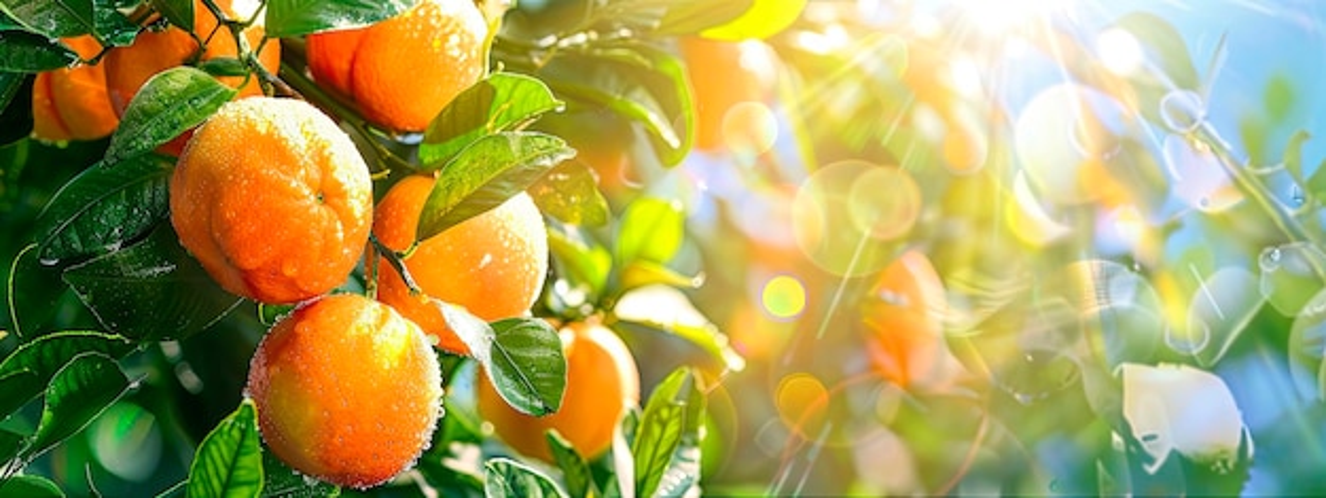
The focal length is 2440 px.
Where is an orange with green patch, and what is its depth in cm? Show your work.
Pixel: (346, 390)
Edges: (267, 333), (426, 446)
Size in pixels = √((426 − 267)² + (446 − 333)²) = 195 px
True size ≈ 6.9 cm
Distance from the camera = focal length × true size ÷ size in pixels = 2440 × 6.9 ÷ 195 = 86.3 cm
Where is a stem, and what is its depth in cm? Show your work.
Pixel: (344, 117)
Edges: (282, 66), (418, 170)
Size in pixels = √((418 − 282)² + (170 − 66)²) = 171 px
True size ≈ 6.8 cm
Distance from the camera = focal length × true size ÷ size in pixels = 2440 × 6.8 ÷ 171 = 97.0 cm
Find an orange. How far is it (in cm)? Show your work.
Pixel: (272, 200)
Edges: (212, 117), (333, 287)
Size in pixels = √((333 − 212)² + (287 − 117)²) = 209 px
True size ≈ 7.2 cm
Distance from the camera = focal length × true size ÷ size in pixels = 2440 × 7.2 ÷ 209 = 84.1 cm
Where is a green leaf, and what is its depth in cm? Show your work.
Pixel: (151, 289)
Edges: (64, 276), (238, 301)
Size in pixels = √((238 − 64)² + (301 − 276)²) = 176 px
True size ≈ 6.6 cm
Distance from the camera = focal length × true size ÷ size in pixels = 2440 × 6.6 ÷ 176 = 91.5 cm
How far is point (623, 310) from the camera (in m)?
1.379
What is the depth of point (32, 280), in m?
0.981
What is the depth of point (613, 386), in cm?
125.4
